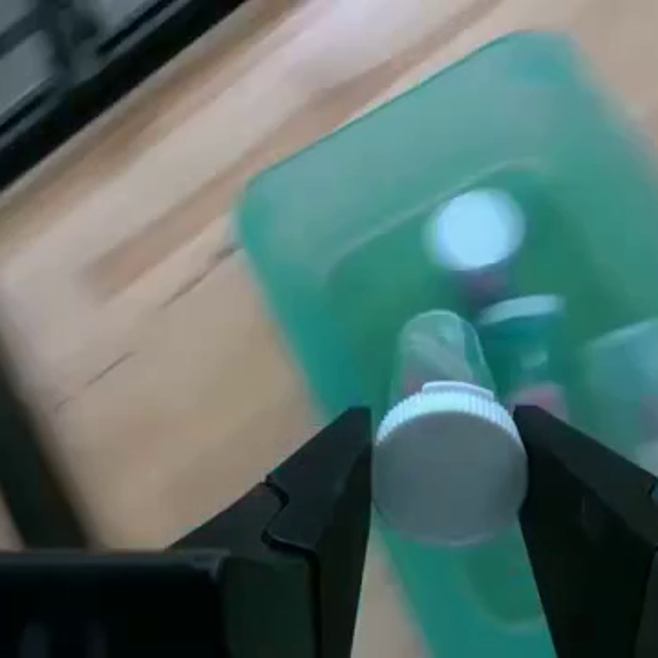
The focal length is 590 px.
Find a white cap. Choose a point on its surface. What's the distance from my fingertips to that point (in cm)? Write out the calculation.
Where the fingertips would meet: pixel (450, 437), depth ≈ 11.0 cm
White cap: pixel (450, 477), depth ≈ 9.3 cm
Forward = object depth − fingertip depth = 9.3 − 11.0 = -1.7 cm
Right of the fingertips ≈ -0.1 cm
Down from the fingertips ≈ 0.4 cm
Straight-line distance = √(forward² + right² + down²) = √((-1.7)² + (-0.1)² + 0.4²) = 1.7 cm
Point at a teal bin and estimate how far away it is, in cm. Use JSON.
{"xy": [510, 127], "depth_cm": 27.7}
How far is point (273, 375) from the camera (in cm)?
26.8
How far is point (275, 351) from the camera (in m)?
0.270
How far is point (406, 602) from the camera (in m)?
0.232
